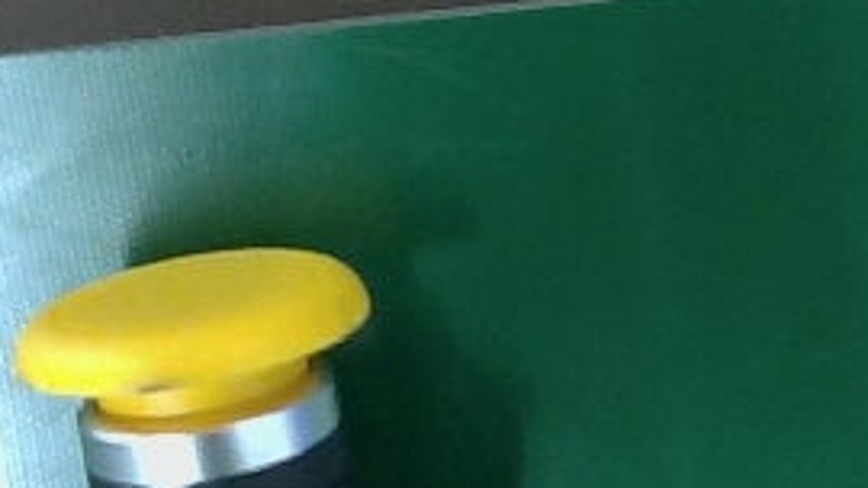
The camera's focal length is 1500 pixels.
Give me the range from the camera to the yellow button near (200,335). 15.8 cm
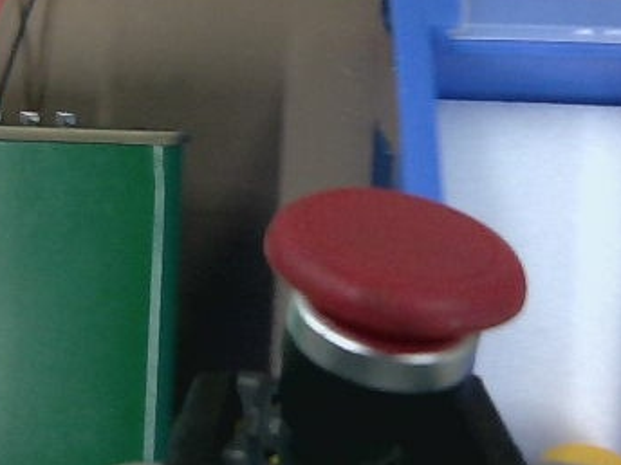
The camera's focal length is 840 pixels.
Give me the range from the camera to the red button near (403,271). 13.2 cm
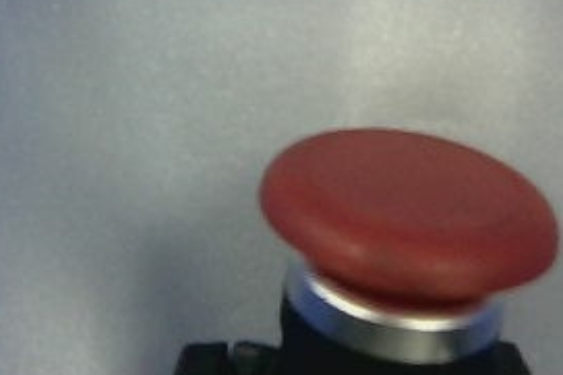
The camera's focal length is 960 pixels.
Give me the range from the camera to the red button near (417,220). 13.2 cm
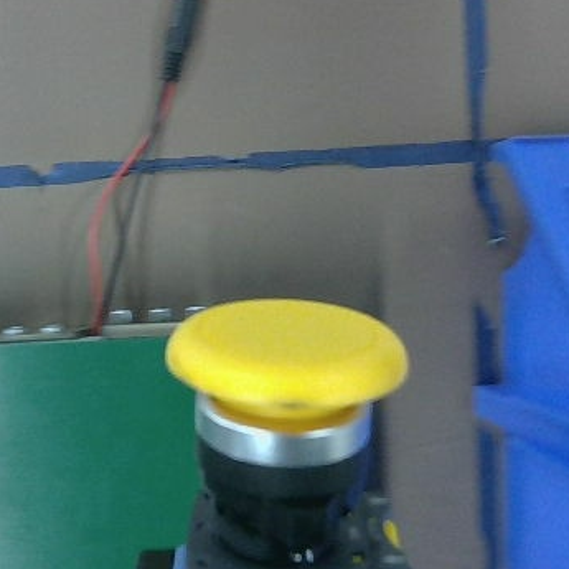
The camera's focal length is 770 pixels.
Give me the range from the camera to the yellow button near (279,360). 12.7 cm
